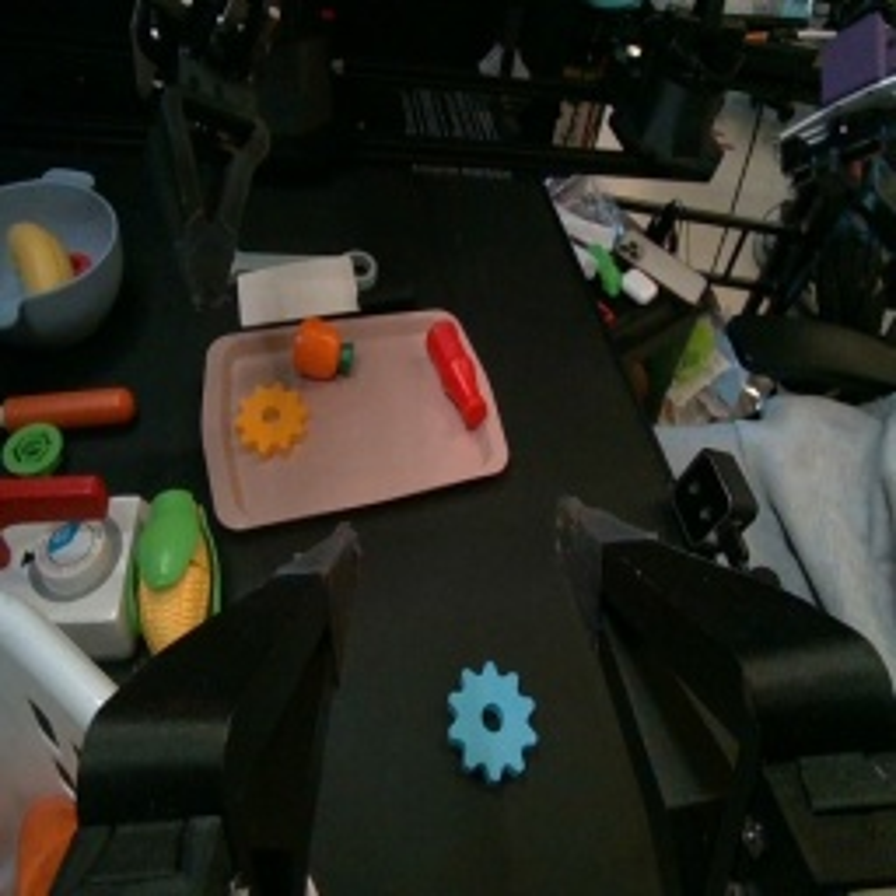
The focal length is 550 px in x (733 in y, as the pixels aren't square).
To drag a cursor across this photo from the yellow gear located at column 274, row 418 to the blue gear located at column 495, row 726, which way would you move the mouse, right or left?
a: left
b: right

b

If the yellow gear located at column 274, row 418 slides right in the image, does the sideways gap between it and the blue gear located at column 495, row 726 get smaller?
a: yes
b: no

a

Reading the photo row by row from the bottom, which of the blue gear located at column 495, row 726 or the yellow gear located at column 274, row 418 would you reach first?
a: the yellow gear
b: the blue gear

b

